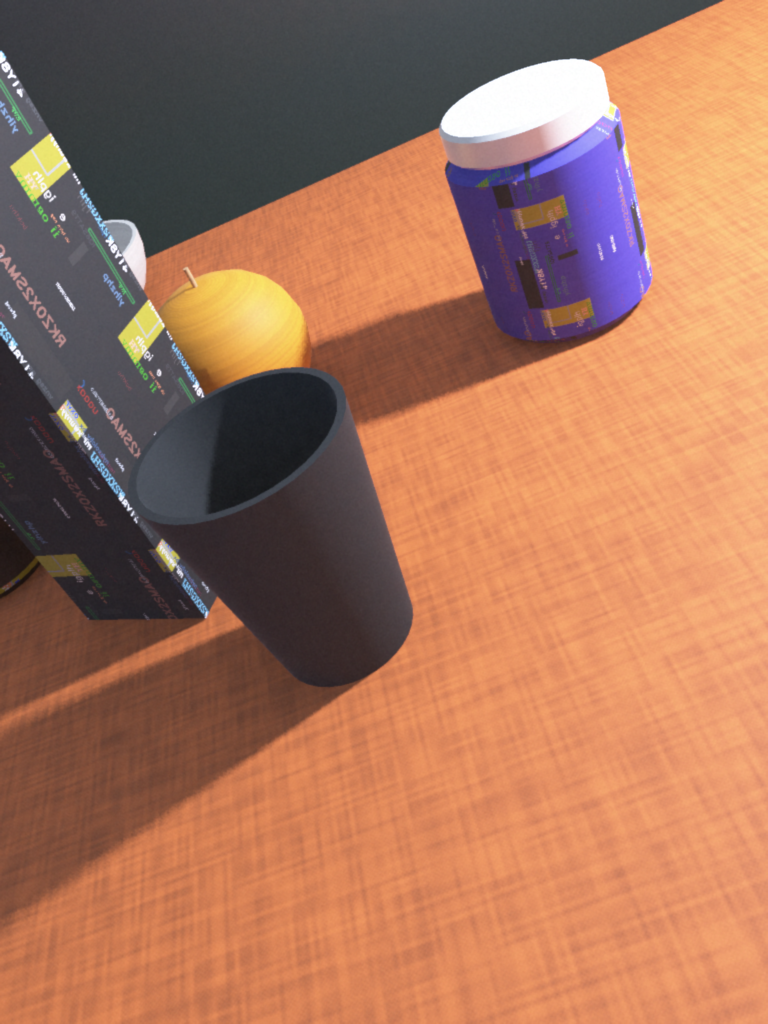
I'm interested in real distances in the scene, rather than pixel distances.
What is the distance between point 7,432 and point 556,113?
0.248m

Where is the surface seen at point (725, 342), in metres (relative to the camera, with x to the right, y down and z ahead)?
(0.147, -0.073, 0.402)

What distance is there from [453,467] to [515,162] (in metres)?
0.130

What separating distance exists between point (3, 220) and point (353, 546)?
6.22 inches

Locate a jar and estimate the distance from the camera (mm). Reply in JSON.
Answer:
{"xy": [548, 201], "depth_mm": 396}

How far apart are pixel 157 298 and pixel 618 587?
469mm

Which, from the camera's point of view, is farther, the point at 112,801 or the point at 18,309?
the point at 112,801

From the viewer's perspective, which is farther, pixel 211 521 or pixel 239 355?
pixel 239 355

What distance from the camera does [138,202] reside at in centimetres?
101.5

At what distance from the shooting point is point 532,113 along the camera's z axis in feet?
1.265

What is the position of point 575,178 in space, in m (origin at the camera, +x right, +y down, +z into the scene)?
(0.080, -0.139, 0.391)

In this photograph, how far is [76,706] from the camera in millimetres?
381

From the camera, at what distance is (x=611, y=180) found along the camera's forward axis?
0.401 m

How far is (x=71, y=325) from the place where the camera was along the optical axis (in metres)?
0.333

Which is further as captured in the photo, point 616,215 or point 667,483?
point 616,215

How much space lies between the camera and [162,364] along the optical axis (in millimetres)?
376

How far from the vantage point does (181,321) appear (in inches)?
17.59

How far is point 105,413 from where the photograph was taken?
13.61 inches
